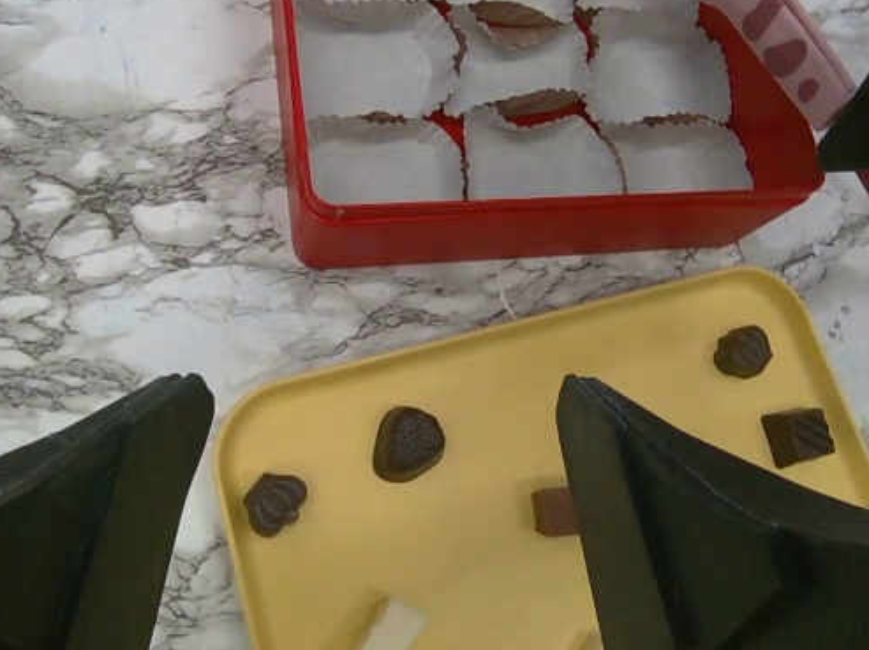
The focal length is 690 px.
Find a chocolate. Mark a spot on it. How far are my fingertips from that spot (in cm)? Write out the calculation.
Where the fingertips would meet: pixel (378, 393), depth ≈ 14.9 cm
Chocolate: pixel (409, 437), depth ≈ 29.4 cm
Ahead = object depth − fingertip depth = 29.4 − 14.9 = 14.5 cm
Right of the fingertips ≈ 0.7 cm
Down from the fingertips ≈ 3.7 cm
Straight-line distance = √(ahead² + right² + down²) = √(14.5² + 0.7² + 3.7²) = 15.0 cm
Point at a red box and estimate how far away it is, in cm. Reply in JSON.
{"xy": [371, 235], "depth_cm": 29.0}
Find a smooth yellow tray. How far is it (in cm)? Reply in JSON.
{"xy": [445, 543], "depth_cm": 30.0}
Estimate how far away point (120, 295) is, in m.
0.303
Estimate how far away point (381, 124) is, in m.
0.336
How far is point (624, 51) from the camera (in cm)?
38.8
